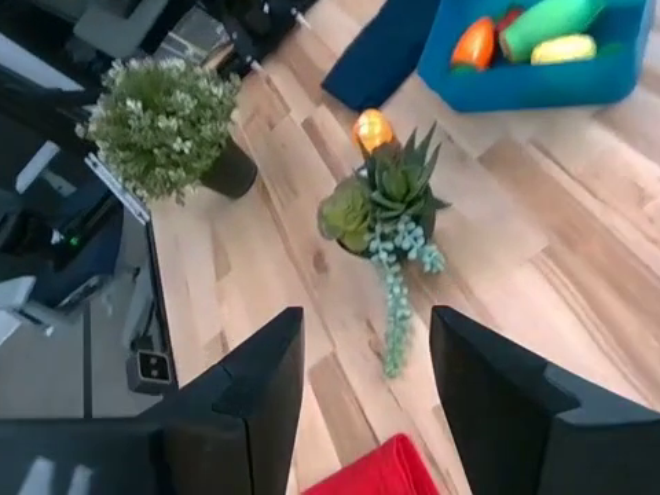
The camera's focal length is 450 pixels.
Any idea how far pixel (319, 151) is from pixel (389, 241)? Measure in inches.
9.5 inches

What is the distance between the camera and pixel (319, 151)? Measure in inches.
22.9 inches

How far would I have to move to get from pixel (338, 380) to pixel (245, 277) in a straight line? Measure in inches.
8.0 inches

Measure how far pixel (187, 153) and pixel (57, 395) are from each other. Measure in inches.
95.9 inches

Is pixel (57, 395) nearer to the camera than pixel (187, 153), or the other way round?
pixel (187, 153)

Distance of pixel (338, 380) from the lens? Measure in inches.
17.0 inches

hey which is further back, pixel (338, 311) or pixel (245, 277)
pixel (245, 277)

How far does the camera sit from pixel (389, 241)? Measure in inches.
15.1 inches

